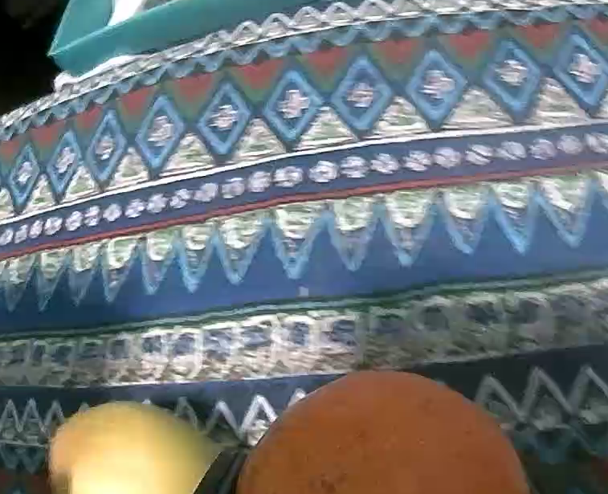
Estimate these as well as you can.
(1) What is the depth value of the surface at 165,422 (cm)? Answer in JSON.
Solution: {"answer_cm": 15.9}
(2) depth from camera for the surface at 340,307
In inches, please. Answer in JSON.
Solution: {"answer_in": 7.9}
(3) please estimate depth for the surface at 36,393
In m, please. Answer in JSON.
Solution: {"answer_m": 0.223}
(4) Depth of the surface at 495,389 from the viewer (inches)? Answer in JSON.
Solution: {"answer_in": 6.5}
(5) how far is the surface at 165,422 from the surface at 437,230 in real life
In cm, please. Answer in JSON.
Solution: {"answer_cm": 13.2}
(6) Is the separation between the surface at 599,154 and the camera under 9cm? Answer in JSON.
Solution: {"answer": false}
